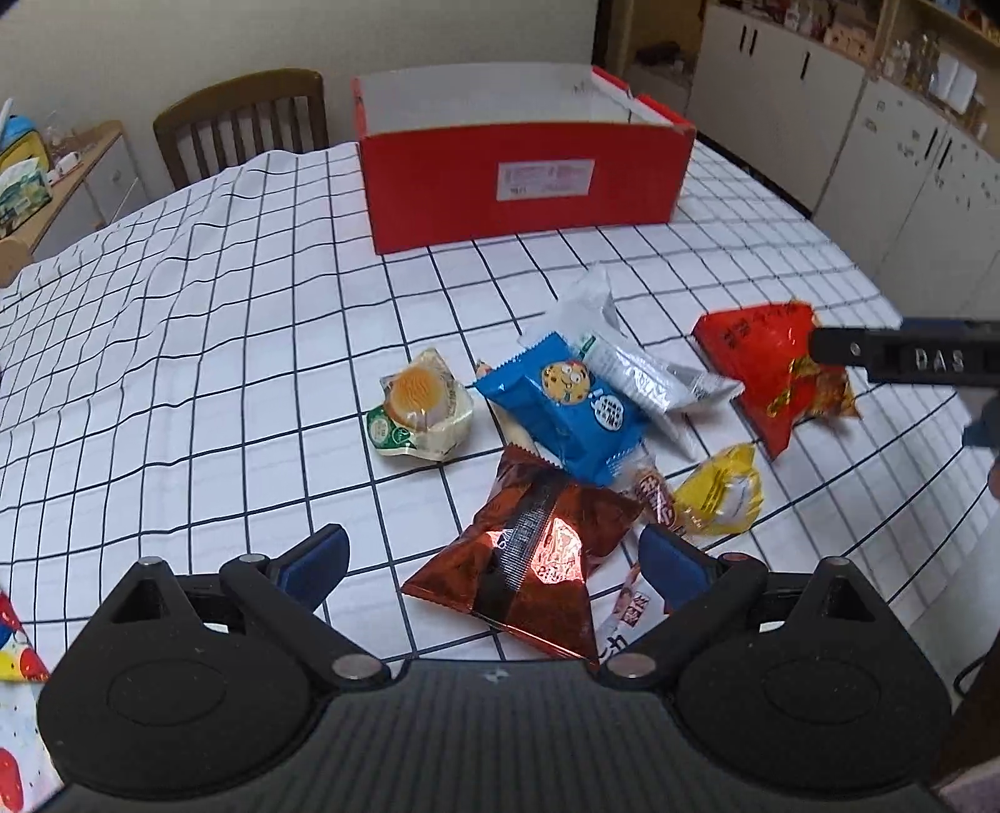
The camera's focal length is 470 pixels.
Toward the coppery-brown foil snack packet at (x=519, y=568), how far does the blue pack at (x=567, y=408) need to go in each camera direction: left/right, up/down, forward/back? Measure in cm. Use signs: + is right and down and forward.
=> [-2.7, 6.4, -5.4]
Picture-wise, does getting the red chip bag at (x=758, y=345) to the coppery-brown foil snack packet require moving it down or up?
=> down
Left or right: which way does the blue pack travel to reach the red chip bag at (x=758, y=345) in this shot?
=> right
